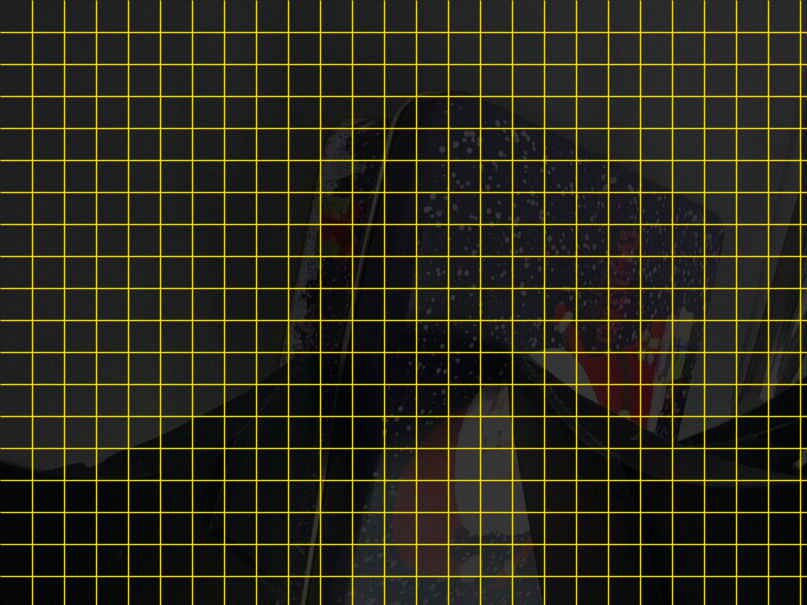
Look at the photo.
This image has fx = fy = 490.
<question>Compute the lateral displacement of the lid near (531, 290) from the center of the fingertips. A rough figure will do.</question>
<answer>Right: 35 millimetres.</answer>
